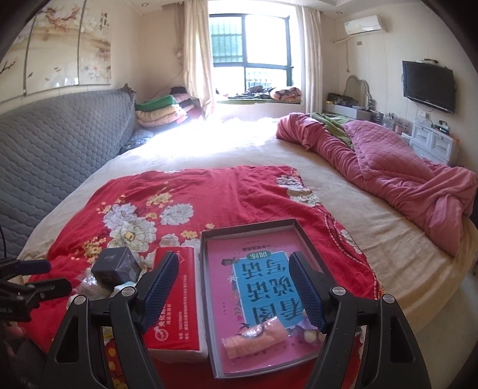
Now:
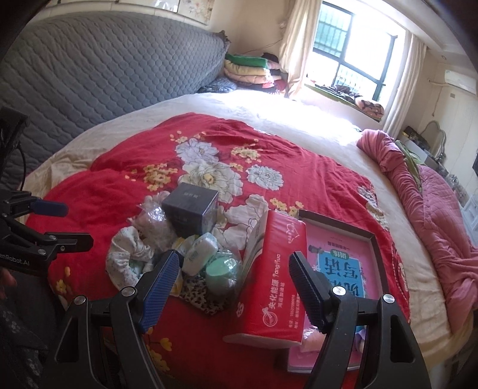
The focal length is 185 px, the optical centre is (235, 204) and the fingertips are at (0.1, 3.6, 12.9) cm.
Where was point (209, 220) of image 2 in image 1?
[129, 271]
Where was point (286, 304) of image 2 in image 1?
[174, 321]
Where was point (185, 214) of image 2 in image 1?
[109, 273]
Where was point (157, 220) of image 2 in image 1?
[90, 284]
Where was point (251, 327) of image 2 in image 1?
[148, 343]
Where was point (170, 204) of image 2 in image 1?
[97, 269]
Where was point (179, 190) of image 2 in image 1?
[101, 256]
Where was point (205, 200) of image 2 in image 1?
[118, 258]
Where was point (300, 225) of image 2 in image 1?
[185, 250]
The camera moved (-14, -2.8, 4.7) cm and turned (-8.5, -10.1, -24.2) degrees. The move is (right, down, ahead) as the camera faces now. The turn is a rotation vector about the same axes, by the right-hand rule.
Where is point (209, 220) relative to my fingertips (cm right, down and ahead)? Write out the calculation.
In image 1: (129, 271)
Lens distortion: too large to triangulate
Depth by eye ≈ 30.6 cm
Right of the camera = (x − centre x) × depth ÷ focal length = (209 − 235) × 30.6 ÷ 185 = -4.3 cm
Down from the camera = (y − centre y) × depth ÷ focal length = (220 − 204) × 30.6 ÷ 185 = 2.6 cm
From the fingertips = (right, down, depth) − fingertips = (-4.3, 2.6, 30.6) − (0.1, 3.6, 12.9) = (-4.4, -1.0, 17.7) cm
Is that point where the fingertips would close? no
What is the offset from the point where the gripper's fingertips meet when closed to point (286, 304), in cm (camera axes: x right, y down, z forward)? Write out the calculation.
In image 1: (174, 321)
Lens distortion: too large to triangulate
Depth by eye ≈ 16.9 cm
Right of the camera ≈ 5.4 cm
Down from the camera ≈ 10.5 cm
From the fingertips = (right, down, depth) − fingertips = (5.4, 10.5, 16.9) − (0.1, 3.6, 12.9) = (5.3, 6.9, 4.0) cm
Is that point where the fingertips would close? no
